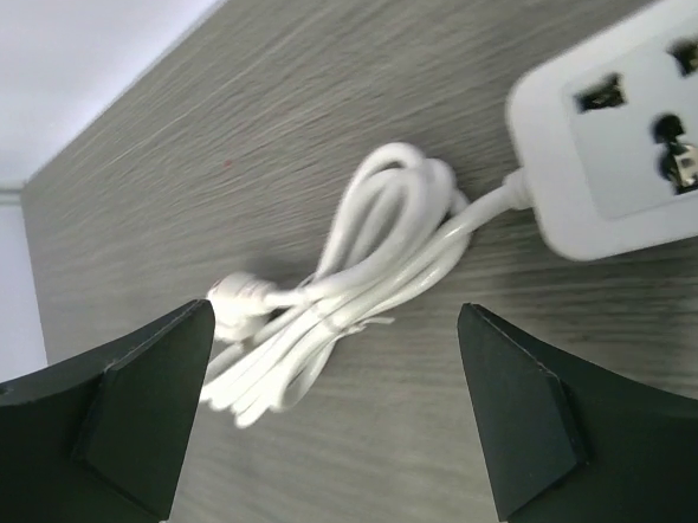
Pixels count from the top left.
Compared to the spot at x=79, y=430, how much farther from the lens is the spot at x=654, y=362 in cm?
5.2
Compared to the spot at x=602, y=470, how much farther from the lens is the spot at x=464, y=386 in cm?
10.2
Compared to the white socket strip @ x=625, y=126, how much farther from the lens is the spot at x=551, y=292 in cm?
4.3
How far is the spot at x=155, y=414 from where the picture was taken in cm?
10.5
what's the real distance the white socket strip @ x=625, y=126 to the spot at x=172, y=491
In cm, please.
13.7
